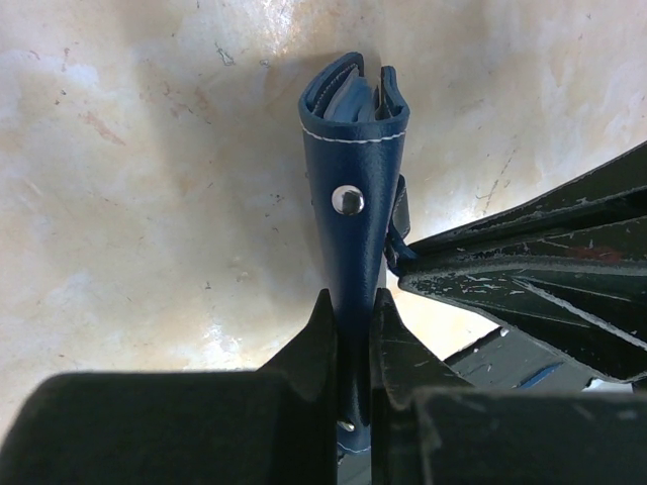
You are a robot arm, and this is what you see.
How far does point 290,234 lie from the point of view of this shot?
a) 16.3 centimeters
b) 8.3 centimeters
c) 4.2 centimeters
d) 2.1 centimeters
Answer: a) 16.3 centimeters
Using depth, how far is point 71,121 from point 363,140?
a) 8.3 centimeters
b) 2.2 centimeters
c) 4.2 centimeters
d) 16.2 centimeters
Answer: a) 8.3 centimeters
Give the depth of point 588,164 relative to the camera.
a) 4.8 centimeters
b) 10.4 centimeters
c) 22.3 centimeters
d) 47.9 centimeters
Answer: c) 22.3 centimeters
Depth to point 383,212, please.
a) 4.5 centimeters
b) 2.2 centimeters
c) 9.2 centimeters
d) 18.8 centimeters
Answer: c) 9.2 centimeters
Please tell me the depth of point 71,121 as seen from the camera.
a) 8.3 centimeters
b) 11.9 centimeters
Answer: b) 11.9 centimeters
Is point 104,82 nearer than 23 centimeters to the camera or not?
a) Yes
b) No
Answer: a) Yes
